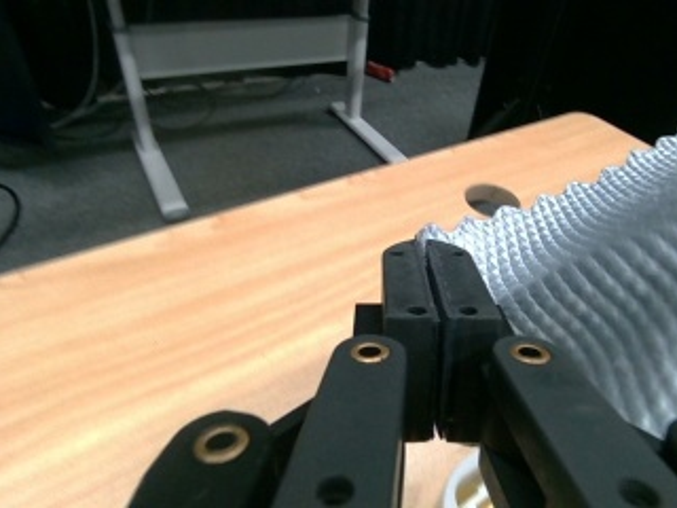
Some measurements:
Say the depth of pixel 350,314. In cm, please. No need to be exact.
Roughly 29 centimeters.
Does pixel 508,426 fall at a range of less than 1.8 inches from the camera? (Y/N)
N
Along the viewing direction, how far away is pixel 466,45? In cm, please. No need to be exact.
It's roughly 232 centimeters from the lens.
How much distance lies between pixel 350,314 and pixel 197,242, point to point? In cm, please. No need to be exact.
It comes to 12 centimeters.
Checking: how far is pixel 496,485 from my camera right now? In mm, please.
About 69 millimeters from the camera.
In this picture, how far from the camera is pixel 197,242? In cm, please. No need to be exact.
I'd estimate 33 centimeters.
